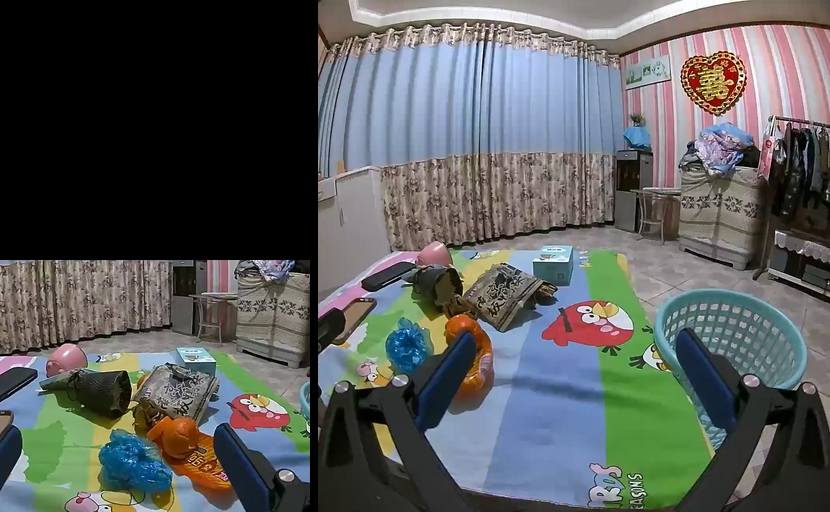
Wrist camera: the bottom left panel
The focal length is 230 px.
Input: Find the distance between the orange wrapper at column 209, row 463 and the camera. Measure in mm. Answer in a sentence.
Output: Measured from the camera, the orange wrapper at column 209, row 463 is 266 millimetres away.
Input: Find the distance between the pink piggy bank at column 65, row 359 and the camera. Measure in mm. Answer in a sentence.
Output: Measured from the camera, the pink piggy bank at column 65, row 359 is 450 millimetres away.
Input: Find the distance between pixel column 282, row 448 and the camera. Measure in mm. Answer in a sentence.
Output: Measured from the camera, pixel column 282, row 448 is 289 millimetres away.
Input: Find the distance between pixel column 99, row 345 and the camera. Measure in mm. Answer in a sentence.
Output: Measured from the camera, pixel column 99, row 345 is 2480 millimetres away.
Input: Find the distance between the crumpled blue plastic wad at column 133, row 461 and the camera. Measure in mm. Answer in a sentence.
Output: Measured from the camera, the crumpled blue plastic wad at column 133, row 461 is 223 millimetres away.
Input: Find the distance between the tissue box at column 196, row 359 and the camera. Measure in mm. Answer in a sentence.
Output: Measured from the camera, the tissue box at column 196, row 359 is 496 millimetres away.
